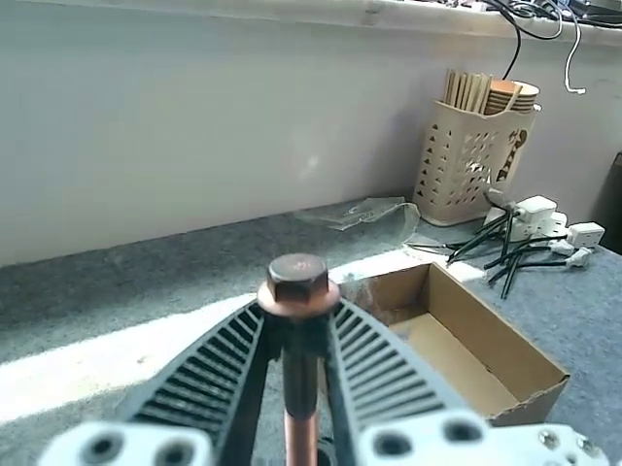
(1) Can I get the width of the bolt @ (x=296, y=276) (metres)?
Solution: Around 0.016 metres across.
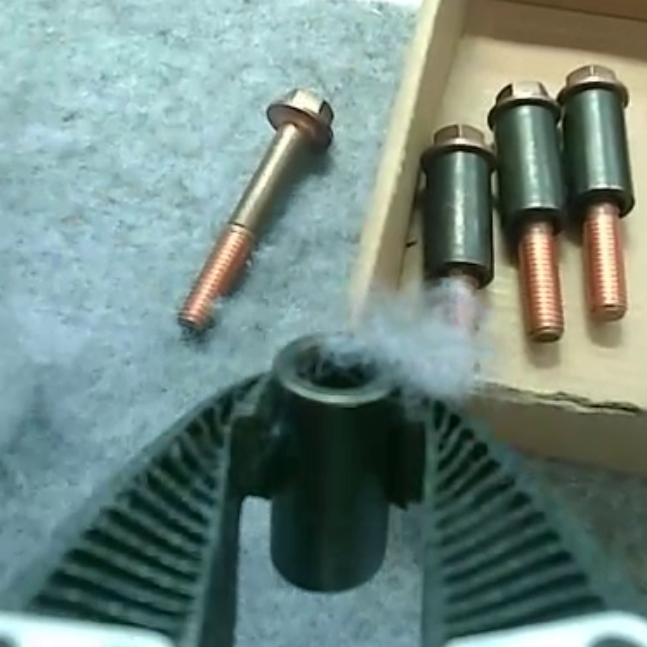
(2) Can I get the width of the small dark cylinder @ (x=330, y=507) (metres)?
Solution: Around 0.015 metres across.
